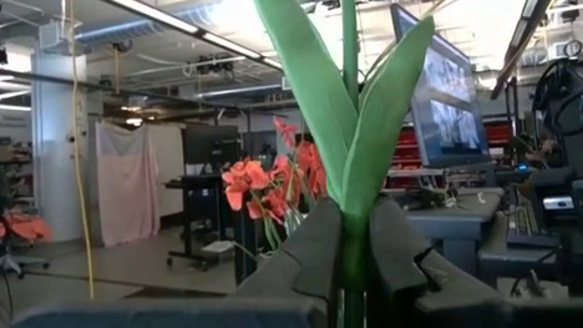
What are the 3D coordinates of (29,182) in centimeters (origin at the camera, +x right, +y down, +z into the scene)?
(-336.8, 23.6, 529.2)

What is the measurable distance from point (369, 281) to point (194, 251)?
4.911 meters

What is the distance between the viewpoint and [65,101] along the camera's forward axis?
535.4cm

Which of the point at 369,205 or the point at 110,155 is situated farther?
the point at 110,155

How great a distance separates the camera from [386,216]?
91mm

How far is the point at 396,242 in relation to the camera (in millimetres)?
78

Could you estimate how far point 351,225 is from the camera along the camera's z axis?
9.1 centimetres

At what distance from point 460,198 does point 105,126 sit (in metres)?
5.411

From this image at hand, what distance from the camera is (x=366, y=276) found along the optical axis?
0.084m

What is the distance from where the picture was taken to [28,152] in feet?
17.552

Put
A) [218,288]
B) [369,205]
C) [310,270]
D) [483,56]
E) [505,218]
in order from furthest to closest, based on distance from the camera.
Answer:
1. [483,56]
2. [218,288]
3. [505,218]
4. [369,205]
5. [310,270]

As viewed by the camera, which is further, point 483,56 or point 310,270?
point 483,56

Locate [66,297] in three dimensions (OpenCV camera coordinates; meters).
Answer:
(-1.937, 1.148, 3.586)

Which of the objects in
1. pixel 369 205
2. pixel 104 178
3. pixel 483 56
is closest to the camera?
pixel 369 205

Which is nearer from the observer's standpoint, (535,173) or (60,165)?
(535,173)

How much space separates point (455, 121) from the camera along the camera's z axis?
1207mm

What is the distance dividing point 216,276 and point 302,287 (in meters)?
4.252

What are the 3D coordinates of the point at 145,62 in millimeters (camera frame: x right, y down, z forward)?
(-2007, -1390, 5548)

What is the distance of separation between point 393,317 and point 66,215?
6.087 metres

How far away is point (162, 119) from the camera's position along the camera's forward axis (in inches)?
228.44

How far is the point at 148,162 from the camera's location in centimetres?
583.9

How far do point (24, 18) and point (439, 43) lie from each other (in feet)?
15.827

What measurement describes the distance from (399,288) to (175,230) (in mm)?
6400
